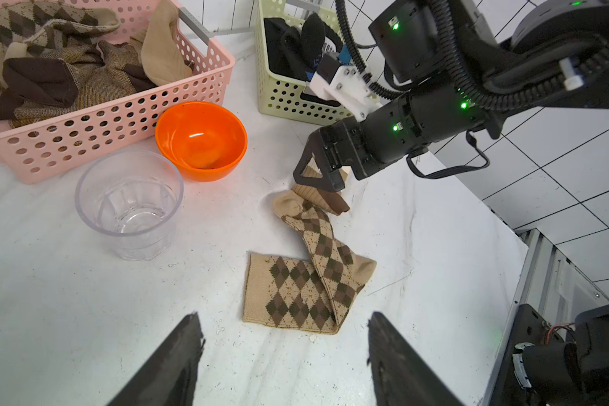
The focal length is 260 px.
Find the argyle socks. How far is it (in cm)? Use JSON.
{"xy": [293, 292], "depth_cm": 30.5}
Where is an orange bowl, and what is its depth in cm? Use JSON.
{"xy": [201, 137], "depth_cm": 36.3}
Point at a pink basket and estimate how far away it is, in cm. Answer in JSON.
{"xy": [228, 63], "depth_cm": 36.4}
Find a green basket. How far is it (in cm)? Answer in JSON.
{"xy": [277, 94], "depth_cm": 42.3}
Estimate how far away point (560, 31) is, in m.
0.156
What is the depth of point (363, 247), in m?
0.377
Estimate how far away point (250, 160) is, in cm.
39.1
